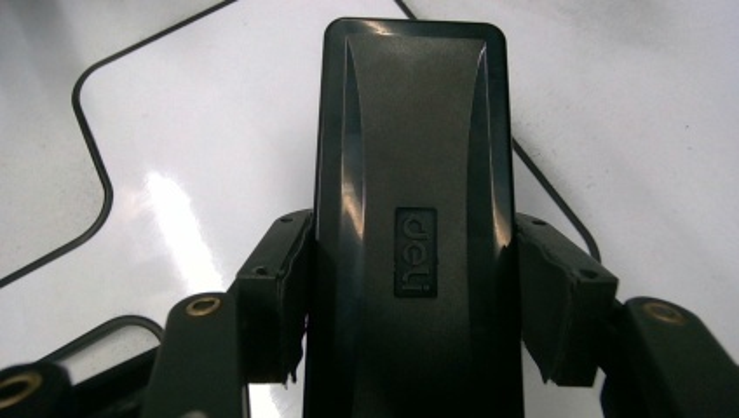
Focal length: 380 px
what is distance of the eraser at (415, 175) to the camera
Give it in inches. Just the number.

3.1

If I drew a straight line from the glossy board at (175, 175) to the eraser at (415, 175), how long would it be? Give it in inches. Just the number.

5.0

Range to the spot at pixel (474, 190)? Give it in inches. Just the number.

3.1

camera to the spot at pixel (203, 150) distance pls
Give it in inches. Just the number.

6.6

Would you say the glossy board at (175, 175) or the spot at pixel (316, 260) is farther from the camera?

glossy board at (175, 175)

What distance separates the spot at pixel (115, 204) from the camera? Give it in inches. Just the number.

6.4

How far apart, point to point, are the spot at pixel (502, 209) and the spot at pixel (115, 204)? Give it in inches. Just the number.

6.3

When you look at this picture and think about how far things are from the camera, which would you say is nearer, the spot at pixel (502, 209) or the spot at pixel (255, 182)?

spot at pixel (502, 209)

